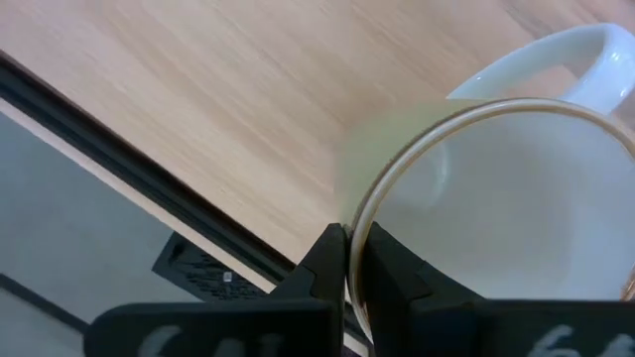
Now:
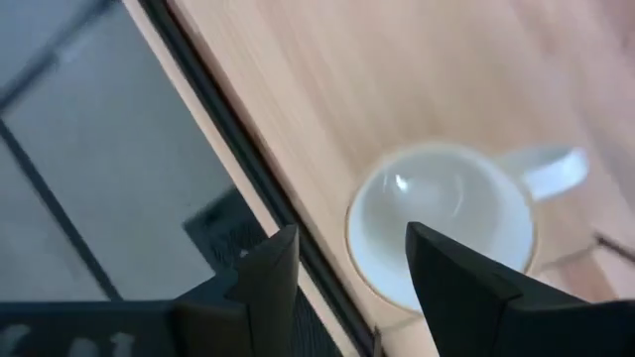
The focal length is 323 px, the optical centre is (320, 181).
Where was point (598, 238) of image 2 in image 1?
hidden
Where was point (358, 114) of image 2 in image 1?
[247, 92]
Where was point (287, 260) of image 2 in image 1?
on the gripper
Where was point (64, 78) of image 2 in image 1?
out of view
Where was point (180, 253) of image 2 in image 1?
[172, 288]
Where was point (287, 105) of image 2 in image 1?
[161, 113]
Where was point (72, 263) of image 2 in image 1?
[69, 341]
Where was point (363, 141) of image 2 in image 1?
[266, 121]
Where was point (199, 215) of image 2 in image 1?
[161, 253]
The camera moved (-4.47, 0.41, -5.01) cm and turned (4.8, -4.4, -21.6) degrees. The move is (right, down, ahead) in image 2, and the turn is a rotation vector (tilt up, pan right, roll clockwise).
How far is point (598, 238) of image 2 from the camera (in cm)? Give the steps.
In image 1: hidden, so can't triangulate
Estimated depth ≈ 29.4 cm
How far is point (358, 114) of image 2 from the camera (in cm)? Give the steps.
In image 1: (247, 92)
Lens distortion: small
Corrected for the turn = (247, 92) rotated by (-4.8, 4.4, 21.6) degrees = (305, 105)
Parallax in x = 305 - 358 = -53 px
Pixels from centre = 305 - 320 = -15 px
Depth = (focal length × move right - pixels from centre × move ahead) / parallax = (323 × (-4.47) - (-15) × (-5.01)) / (-53) = (-1443.81 - 75.15) / (-53) = -1518.96 / (-53) = 28.7 cm
